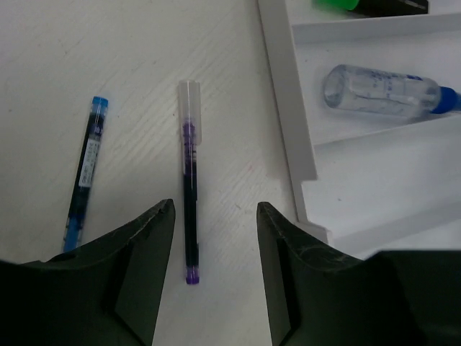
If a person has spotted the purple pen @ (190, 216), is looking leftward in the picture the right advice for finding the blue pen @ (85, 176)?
yes
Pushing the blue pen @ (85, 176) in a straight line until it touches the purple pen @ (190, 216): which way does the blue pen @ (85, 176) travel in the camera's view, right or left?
right
